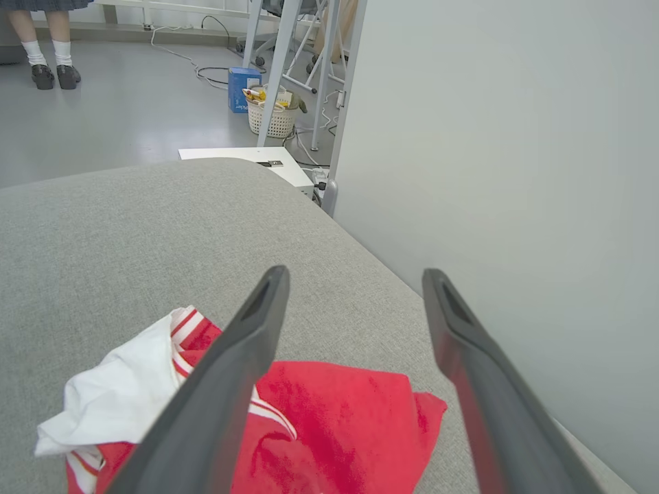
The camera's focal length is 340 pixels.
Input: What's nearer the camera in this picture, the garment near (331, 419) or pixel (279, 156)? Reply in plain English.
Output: Of the two, the garment near (331, 419) and pixel (279, 156), the one nearest the camera is the garment near (331, 419).
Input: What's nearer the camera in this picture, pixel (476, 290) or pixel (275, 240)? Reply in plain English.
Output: Of the two, pixel (476, 290) and pixel (275, 240), the one nearest the camera is pixel (275, 240).
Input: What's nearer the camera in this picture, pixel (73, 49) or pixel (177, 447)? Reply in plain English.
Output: Of the two, pixel (73, 49) and pixel (177, 447), the one nearest the camera is pixel (177, 447).
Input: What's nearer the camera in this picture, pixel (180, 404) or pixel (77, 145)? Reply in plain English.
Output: Of the two, pixel (180, 404) and pixel (77, 145), the one nearest the camera is pixel (180, 404).
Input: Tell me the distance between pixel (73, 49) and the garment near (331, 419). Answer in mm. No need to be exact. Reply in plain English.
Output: The segment joining pixel (73, 49) and the garment near (331, 419) has a length of 3223 millimeters.
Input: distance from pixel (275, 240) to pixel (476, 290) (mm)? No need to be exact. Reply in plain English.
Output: The distance from pixel (275, 240) to pixel (476, 290) is 359 millimeters.
